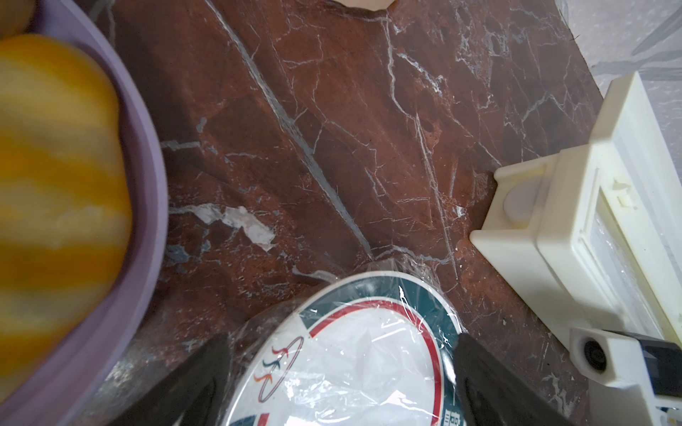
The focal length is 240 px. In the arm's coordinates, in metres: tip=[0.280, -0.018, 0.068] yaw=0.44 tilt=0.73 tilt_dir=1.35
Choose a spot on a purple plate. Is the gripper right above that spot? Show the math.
Purple plate: at (148, 184)
Going straight down, the gripper lands at: (303, 316)
Gap right in the picture ≈ -0.069 m
Gap up in the picture ≈ 0.061 m
Picture right, in the arm's axes = (cos(yaw), sin(yaw)) = (cos(0.44), sin(0.44)) = (0.905, 0.426)
Picture up, in the arm's axes = (-sin(yaw), cos(yaw)) = (-0.426, 0.905)
Move = gap right * picture right + gap up * picture up = -0.069 * (0.905, 0.426) + 0.061 * (-0.426, 0.905) = (-0.088, 0.026) m
New position = tip + move = (0.280, -0.018) + (-0.088, 0.026) = (0.192, 0.008) m
Distance to move = sqrt((-0.088)^2 + 0.026^2) = 0.092 m
Lined up (within 0.02 m)? 0.092 >= 0.02, so no
